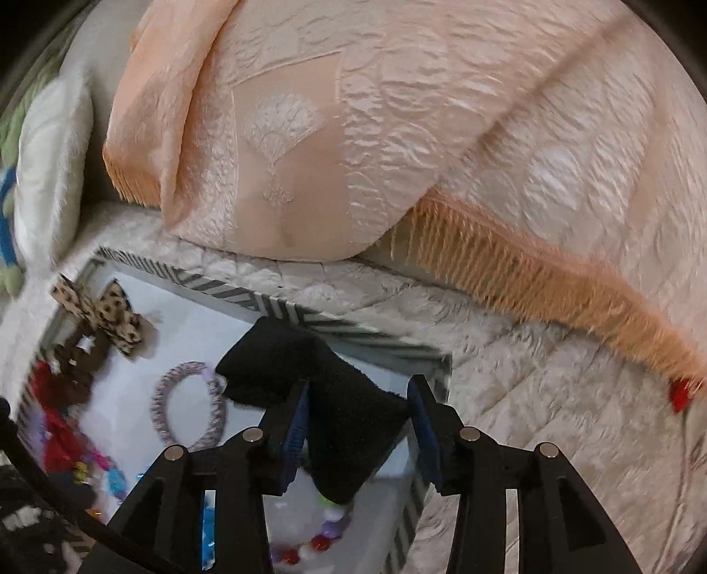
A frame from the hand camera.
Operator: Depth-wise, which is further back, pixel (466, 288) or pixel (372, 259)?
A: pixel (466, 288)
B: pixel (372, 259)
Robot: B: pixel (372, 259)
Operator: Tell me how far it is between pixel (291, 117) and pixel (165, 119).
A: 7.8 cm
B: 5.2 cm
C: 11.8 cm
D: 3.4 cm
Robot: C: 11.8 cm
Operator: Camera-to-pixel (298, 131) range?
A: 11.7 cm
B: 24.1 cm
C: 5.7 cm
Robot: A: 11.7 cm
